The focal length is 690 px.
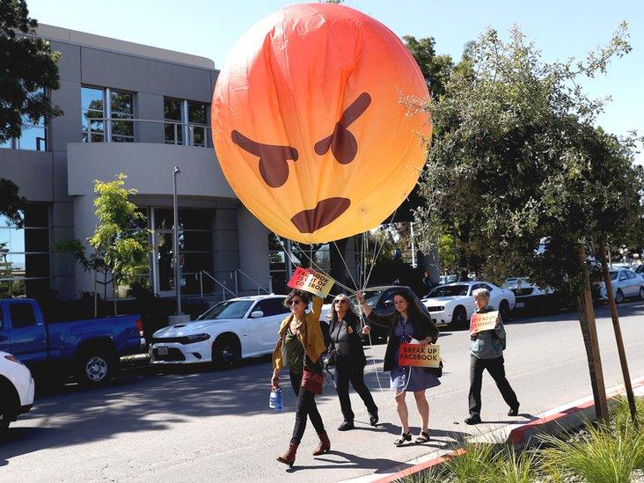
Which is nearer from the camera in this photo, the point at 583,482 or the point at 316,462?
the point at 583,482

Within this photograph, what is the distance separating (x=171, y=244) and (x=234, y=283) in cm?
284

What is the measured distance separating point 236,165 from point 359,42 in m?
1.79

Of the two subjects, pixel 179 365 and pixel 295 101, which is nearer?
pixel 295 101

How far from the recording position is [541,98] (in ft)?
19.4

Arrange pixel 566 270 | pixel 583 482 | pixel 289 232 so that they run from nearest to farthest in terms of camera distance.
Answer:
pixel 583 482 < pixel 566 270 < pixel 289 232

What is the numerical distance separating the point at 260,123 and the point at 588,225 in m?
3.23

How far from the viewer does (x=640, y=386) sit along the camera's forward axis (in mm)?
8922

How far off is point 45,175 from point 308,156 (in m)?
18.0

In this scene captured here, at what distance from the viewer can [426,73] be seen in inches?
1074

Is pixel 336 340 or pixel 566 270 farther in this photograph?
pixel 336 340

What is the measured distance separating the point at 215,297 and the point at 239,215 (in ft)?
10.7

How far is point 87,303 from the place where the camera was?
20.4m

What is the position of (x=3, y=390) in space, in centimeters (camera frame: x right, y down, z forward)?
(-408, 191, 895)

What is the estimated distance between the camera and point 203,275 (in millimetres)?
26475

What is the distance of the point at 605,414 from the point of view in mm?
6525

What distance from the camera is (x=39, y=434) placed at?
30.4ft

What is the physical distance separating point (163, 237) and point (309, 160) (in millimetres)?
19275

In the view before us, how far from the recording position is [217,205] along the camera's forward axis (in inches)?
1043

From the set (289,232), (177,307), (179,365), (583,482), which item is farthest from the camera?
(177,307)

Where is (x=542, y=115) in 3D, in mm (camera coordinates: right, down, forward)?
(1871, -1068, 5870)

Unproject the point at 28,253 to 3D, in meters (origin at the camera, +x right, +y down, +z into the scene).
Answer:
(-9.45, 0.40, 22.47)

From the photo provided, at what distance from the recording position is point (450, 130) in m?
6.11
